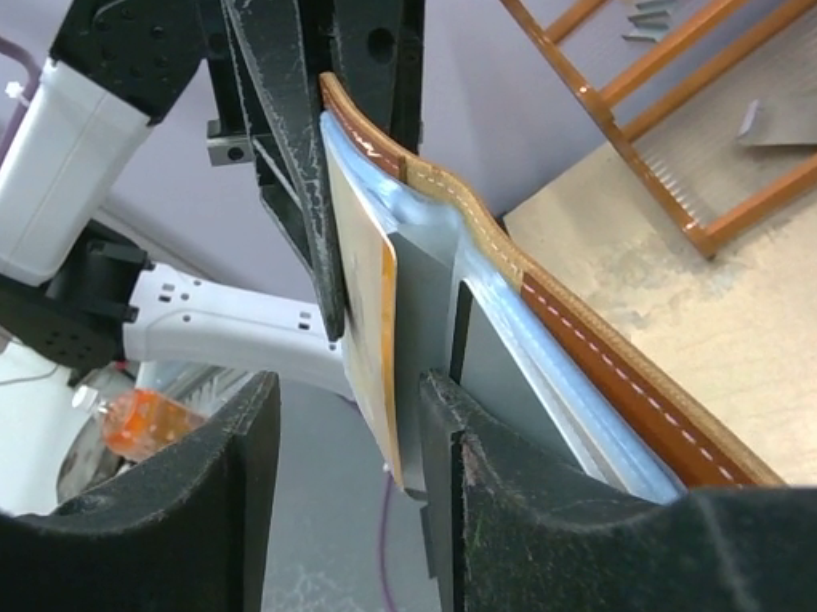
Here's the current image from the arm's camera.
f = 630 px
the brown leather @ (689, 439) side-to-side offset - 0.05 m to the right.
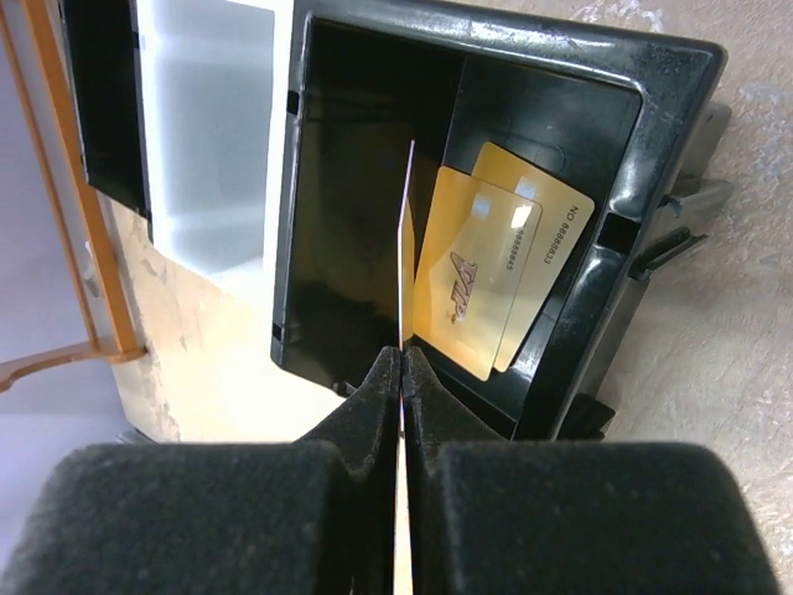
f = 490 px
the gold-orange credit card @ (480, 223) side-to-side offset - 0.03 m to the right.
